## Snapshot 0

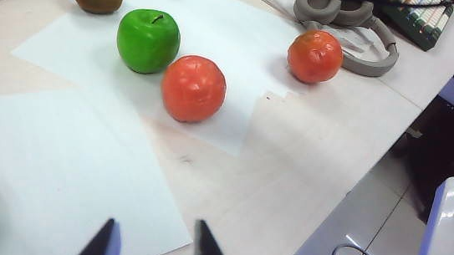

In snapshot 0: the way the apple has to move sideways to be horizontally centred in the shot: right.
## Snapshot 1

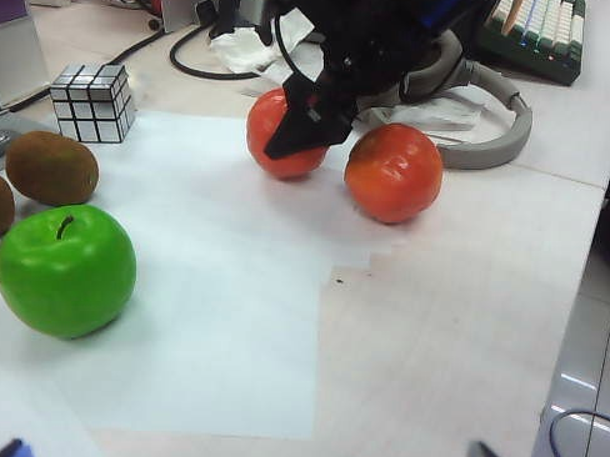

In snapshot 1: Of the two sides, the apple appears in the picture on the left.
